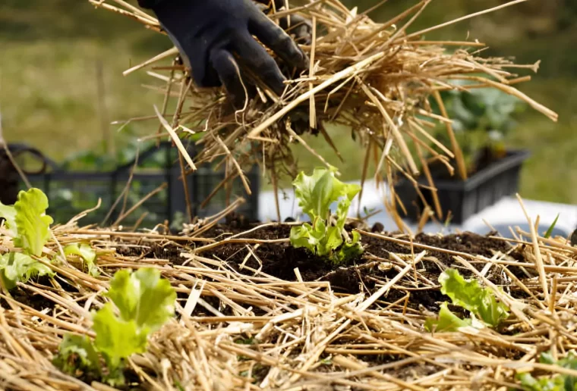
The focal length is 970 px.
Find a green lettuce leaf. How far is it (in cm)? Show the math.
Pixel: (143, 298)
Edge pixels: (113, 278), (171, 316)
Span in pixels = sqrt((171 - 113)^2 + (316 - 278)^2) = 69 px
Actual span ≈ 5.2 cm
Depth = focal length * actual span / span in pixels = 970 * 5.2 / 69 = 73.1 cm
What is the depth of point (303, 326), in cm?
76.9
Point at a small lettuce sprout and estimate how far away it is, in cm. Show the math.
Pixel: (121, 327)
Edge pixels: (74, 374), (164, 279)
Span in pixels = sqrt((164 - 74)^2 + (374 - 279)^2) = 131 px
Actual span ≈ 9.5 cm
Depth = focal length * actual span / span in pixels = 970 * 9.5 / 131 = 70.3 cm
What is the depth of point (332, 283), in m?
0.848
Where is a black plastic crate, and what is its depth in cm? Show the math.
Pixel: (143, 182)
Edge pixels: (20, 187), (256, 189)
Span in pixels = sqrt((256 - 20)^2 + (189 - 187)^2) = 236 px
Actual span ≈ 39.9 cm
Depth = focal length * actual span / span in pixels = 970 * 39.9 / 236 = 164.0 cm
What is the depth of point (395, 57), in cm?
98.4
